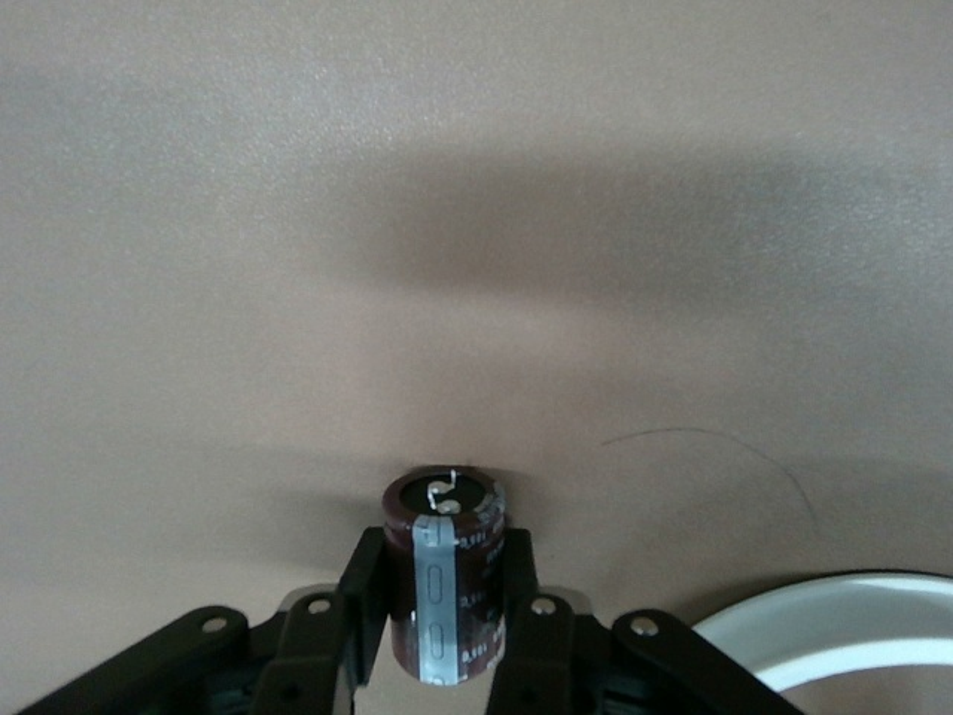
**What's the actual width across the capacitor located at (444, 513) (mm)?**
Roughly 25 mm.

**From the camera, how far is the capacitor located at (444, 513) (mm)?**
It's roughly 137 mm from the lens.

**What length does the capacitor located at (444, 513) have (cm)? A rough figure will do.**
around 5 cm

